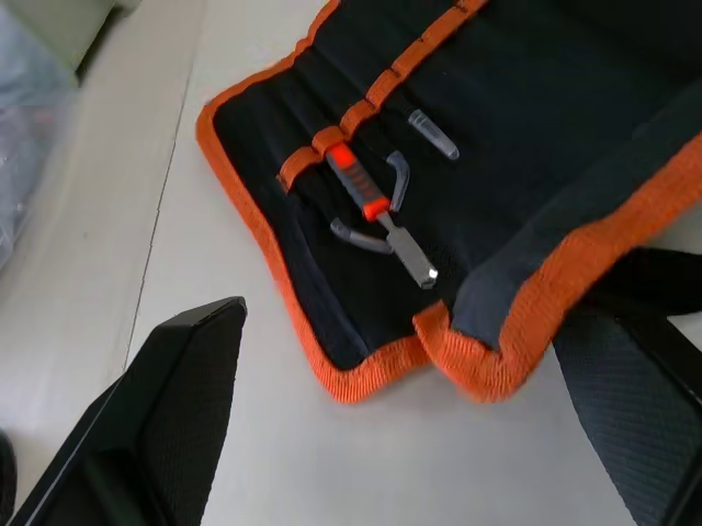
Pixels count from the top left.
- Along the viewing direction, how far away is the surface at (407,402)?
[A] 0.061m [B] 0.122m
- B
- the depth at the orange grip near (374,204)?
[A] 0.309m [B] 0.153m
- B
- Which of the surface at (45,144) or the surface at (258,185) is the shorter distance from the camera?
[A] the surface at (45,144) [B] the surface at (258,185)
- B
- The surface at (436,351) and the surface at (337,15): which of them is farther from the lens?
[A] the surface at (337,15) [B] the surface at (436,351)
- A
